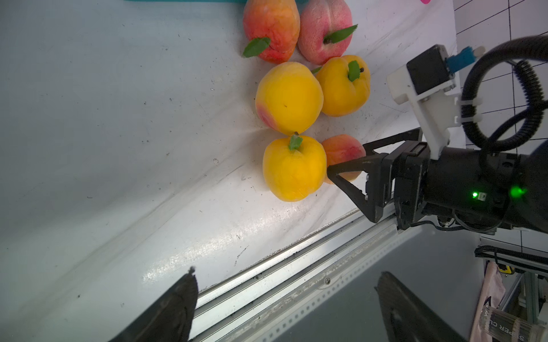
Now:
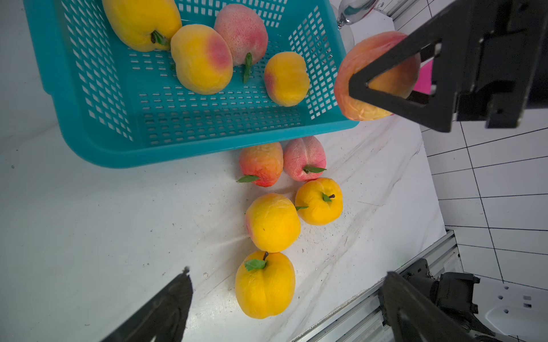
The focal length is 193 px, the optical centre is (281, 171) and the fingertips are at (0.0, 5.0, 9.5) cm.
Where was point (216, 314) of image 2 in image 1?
[232, 202]
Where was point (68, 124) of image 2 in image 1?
out of view
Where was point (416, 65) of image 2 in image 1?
out of view
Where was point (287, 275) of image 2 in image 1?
[320, 155]
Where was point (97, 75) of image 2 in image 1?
out of view
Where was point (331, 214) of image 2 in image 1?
[357, 97]
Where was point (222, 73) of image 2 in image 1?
out of view
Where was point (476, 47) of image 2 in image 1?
out of view
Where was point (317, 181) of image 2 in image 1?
[341, 57]
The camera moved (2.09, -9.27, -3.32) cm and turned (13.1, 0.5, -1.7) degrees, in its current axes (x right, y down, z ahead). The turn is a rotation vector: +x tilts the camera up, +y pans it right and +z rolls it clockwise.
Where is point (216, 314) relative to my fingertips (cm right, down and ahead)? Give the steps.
In image 1: (232, 202)
Lens distortion: small, but non-square pixels can throw off triangulation
Estimated depth: about 25.9 cm
Right of the camera: about -8.7 cm
Down from the camera: about 18.1 cm
From the fingertips = (right, down, depth) - fingertips = (-8.7, 18.1, 25.9) - (0.0, 5.0, 9.5) = (-8.7, 13.1, 16.4) cm
If I closed now, would that point be between the fingertips? no
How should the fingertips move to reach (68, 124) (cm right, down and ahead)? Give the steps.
In image 1: out of view, so can't triangulate
Estimated depth: about 14.3 cm
Right of the camera: about -15.9 cm
Down from the camera: about -3.3 cm
From the fingertips = (right, down, depth) - fingertips = (-15.9, -3.3, 14.3) - (0.0, 5.0, 9.5) = (-15.9, -8.3, 4.8) cm
If I closed now, would that point be between the fingertips? no
